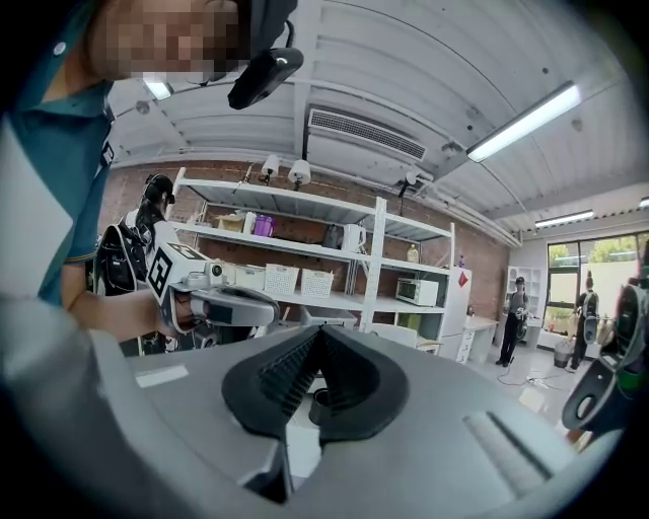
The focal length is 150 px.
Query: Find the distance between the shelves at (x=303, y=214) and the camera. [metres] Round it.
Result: approximately 1.7 metres
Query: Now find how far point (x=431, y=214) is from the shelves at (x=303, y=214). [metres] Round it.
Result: approximately 2.1 metres
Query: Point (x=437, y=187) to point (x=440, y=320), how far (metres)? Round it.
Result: approximately 2.1 metres
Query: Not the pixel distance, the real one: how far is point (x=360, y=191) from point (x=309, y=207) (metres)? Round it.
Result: approximately 0.9 metres
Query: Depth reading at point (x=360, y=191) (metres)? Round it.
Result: approximately 2.0 metres
